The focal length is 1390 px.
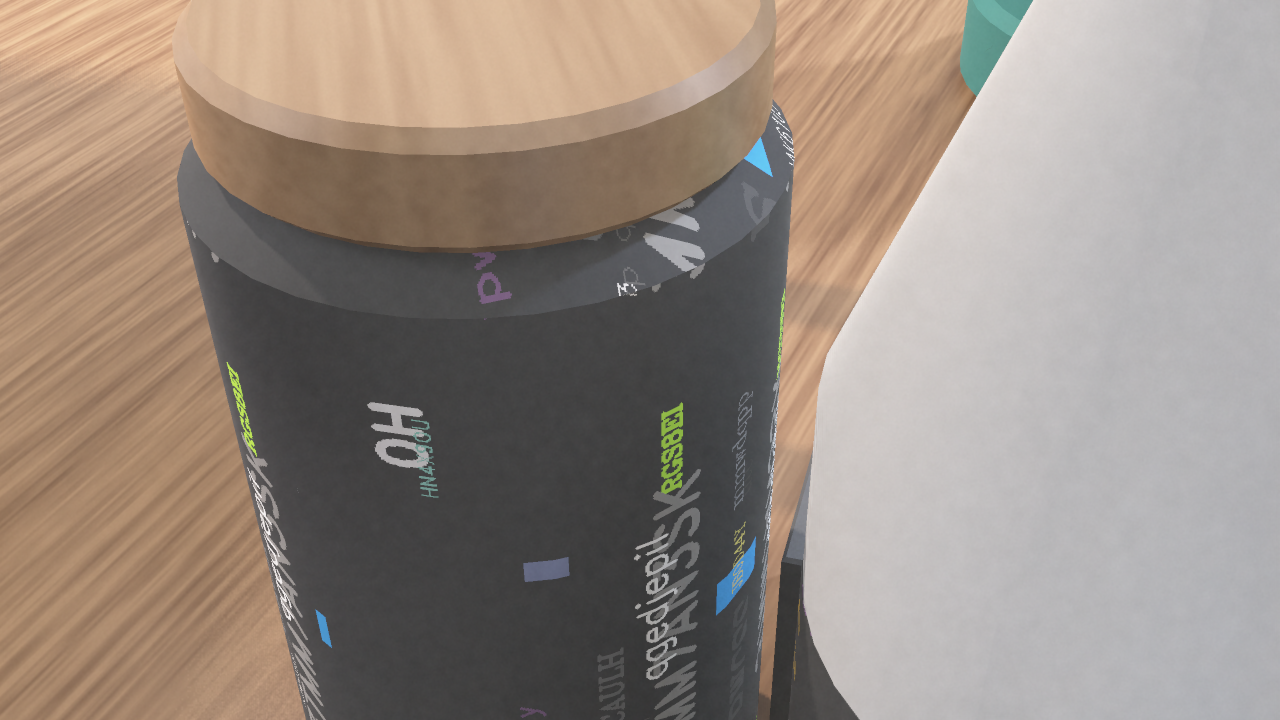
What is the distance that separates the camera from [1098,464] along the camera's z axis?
98mm

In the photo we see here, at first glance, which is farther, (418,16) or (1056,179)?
(418,16)

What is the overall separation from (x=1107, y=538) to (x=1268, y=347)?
1.7 centimetres

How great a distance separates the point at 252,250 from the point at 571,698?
0.07 meters

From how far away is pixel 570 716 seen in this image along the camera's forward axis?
7.46 inches

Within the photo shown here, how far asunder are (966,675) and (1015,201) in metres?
0.04

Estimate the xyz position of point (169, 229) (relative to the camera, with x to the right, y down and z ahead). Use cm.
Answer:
(-13.9, -3.9, 41.0)

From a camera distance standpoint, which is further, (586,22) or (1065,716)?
(586,22)

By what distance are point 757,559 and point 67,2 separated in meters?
0.45

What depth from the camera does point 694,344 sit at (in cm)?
16.1

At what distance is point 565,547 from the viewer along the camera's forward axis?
17.0 cm

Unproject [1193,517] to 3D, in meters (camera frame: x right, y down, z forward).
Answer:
(0.038, 0.011, 0.096)

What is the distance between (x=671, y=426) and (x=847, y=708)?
4.8 cm

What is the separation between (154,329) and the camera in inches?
14.56

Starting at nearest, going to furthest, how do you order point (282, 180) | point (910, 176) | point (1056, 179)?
point (1056, 179) → point (282, 180) → point (910, 176)

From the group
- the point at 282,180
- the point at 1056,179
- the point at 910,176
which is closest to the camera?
the point at 1056,179

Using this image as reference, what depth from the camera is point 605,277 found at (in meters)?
0.15

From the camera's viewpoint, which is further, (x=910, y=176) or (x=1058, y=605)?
(x=910, y=176)

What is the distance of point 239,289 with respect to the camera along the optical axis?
15.7cm

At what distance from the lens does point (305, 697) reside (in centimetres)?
21.3

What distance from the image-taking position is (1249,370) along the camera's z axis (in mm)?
92

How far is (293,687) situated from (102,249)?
0.597 ft

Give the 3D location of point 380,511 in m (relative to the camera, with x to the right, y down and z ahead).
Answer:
(-0.031, 0.018, 0.167)
